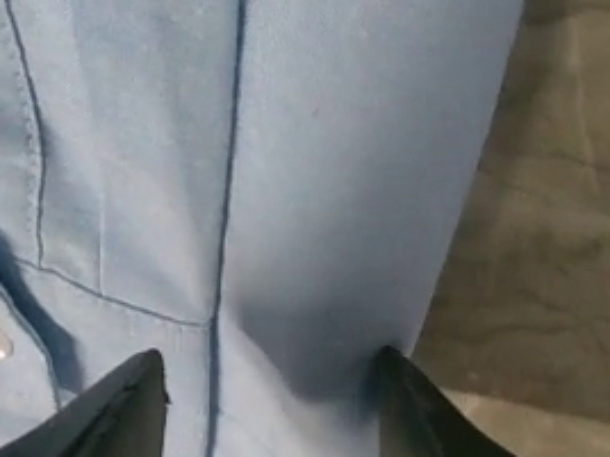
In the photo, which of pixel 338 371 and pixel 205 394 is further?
pixel 205 394

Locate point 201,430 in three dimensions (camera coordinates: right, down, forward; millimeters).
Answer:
(-21, 42, 182)

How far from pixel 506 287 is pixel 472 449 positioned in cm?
3.6

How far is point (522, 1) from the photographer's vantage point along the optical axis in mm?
94

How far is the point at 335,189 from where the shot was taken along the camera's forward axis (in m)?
0.122

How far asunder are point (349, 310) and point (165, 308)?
0.125 feet

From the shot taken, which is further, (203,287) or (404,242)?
(203,287)

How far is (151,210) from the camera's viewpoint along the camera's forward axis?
142 millimetres

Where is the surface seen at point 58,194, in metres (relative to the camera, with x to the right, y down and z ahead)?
(-0.042, -0.006, 0.151)

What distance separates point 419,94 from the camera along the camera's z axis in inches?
4.16

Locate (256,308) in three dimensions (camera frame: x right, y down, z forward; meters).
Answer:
(-0.008, 0.013, 0.145)

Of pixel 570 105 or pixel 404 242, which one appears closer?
pixel 570 105

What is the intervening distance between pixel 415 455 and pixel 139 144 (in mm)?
64

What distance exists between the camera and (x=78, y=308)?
170 millimetres

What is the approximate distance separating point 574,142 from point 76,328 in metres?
0.107

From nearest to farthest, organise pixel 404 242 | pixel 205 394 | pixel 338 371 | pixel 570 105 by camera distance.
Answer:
1. pixel 570 105
2. pixel 404 242
3. pixel 338 371
4. pixel 205 394

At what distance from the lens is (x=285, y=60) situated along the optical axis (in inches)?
4.35

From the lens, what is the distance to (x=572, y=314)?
0.127 meters

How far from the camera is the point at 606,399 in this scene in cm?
13.6

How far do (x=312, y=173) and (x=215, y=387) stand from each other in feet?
0.215

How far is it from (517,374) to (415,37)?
2.49 inches

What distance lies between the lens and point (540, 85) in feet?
0.341

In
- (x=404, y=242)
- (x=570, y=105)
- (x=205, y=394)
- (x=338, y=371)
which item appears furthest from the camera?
(x=205, y=394)
